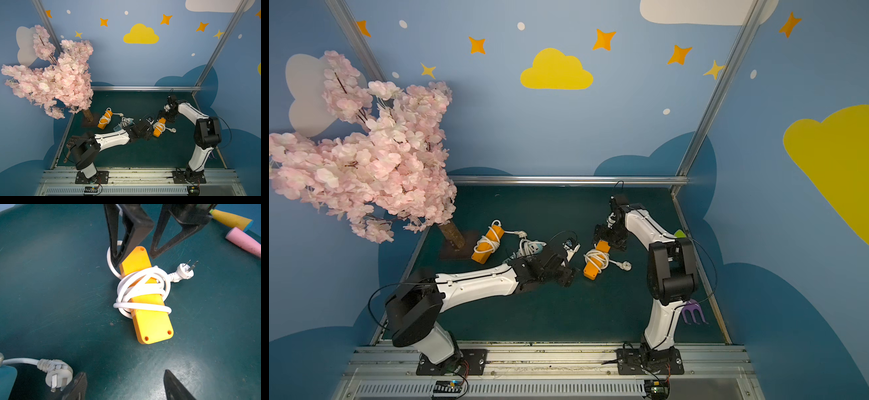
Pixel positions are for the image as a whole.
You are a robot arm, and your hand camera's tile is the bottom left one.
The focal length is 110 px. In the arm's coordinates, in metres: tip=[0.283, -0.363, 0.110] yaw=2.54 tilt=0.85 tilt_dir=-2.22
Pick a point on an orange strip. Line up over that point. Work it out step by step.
Orange strip: pixel (152, 321)
Spot straight below the gripper: (121, 364)
Error right in the image: about 0.044 m
Error up in the image: about 0.056 m
Image right, in the arm's axes = (cos(yaw), sin(yaw)) = (cos(2.54), sin(2.54)) = (-0.824, 0.566)
Image up, in the arm's axes = (-sin(yaw), cos(yaw)) = (-0.566, -0.824)
Move = error right * image right + error up * image up = 0.044 * (-0.824, 0.566) + 0.056 * (-0.566, -0.824) = (-0.068, -0.021) m
New position = tip + move = (0.283, -0.363) + (-0.068, -0.021) = (0.215, -0.384) m
Length of the move = sqrt((-0.068)^2 + (-0.021)^2) = 0.071 m
Lined up already (within 0.02 m)? 0.071 >= 0.02, so no
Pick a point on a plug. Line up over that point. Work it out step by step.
Plug: pixel (183, 272)
Spot straight below the gripper: (121, 364)
Error right in the image: about 0.120 m
Error up in the image: about 0.154 m
Image right, in the arm's axes = (cos(yaw), sin(yaw)) = (cos(2.54), sin(2.54)) = (-0.824, 0.566)
Image up, in the arm's axes = (-sin(yaw), cos(yaw)) = (-0.566, -0.824)
Move = error right * image right + error up * image up = 0.120 * (-0.824, 0.566) + 0.154 * (-0.566, -0.824) = (-0.186, -0.059) m
New position = tip + move = (0.283, -0.363) + (-0.186, -0.059) = (0.097, -0.422) m
Length of the move = sqrt((-0.186)^2 + (-0.059)^2) = 0.195 m
Lined up already (within 0.02 m)? 0.195 >= 0.02, so no
